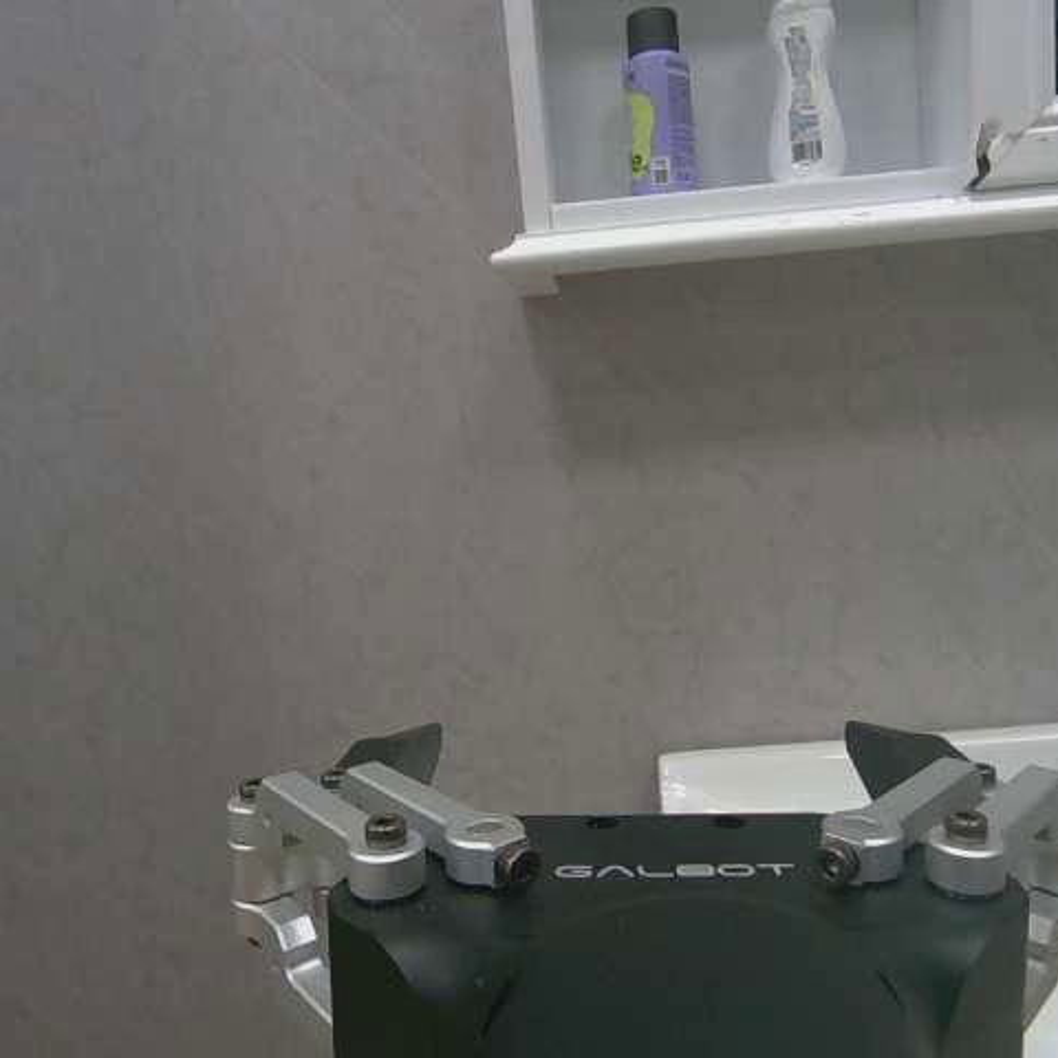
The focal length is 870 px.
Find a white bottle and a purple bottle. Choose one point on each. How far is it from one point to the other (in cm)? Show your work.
White bottle: pixel (810, 137), depth ≈ 55.0 cm
Purple bottle: pixel (657, 71), depth ≈ 55.0 cm
Gap in the image plane ≈ 10.6 cm
Depth gap = 55.0 - 55.0 = 0.0 cm
Straight-line distance = √(gap in the image plane² + depth gap²) = √(10.6² + 0.0²) = 10.6 cm
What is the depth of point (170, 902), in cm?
74.1
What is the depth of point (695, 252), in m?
0.525
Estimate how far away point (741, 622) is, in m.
0.680
